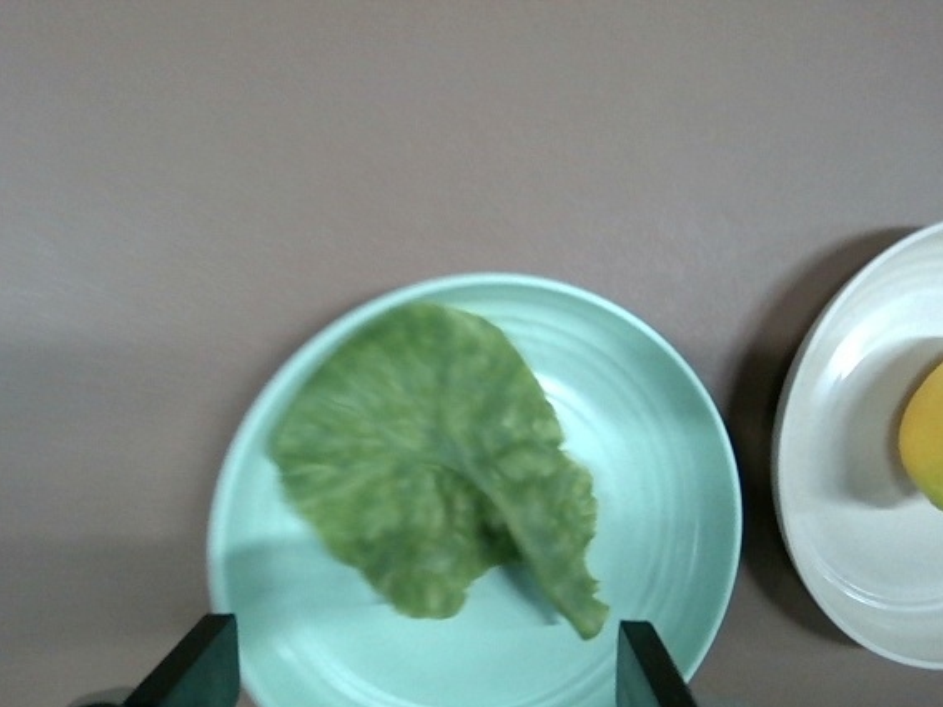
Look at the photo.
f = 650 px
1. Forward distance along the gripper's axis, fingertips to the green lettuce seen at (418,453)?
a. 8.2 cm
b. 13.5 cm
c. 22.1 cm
a. 8.2 cm
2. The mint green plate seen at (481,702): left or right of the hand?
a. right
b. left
a. right
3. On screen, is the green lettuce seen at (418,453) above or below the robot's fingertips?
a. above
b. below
a. above
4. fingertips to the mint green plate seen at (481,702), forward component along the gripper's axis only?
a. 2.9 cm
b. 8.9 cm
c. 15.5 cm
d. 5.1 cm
b. 8.9 cm
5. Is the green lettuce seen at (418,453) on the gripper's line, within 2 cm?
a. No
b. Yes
a. No
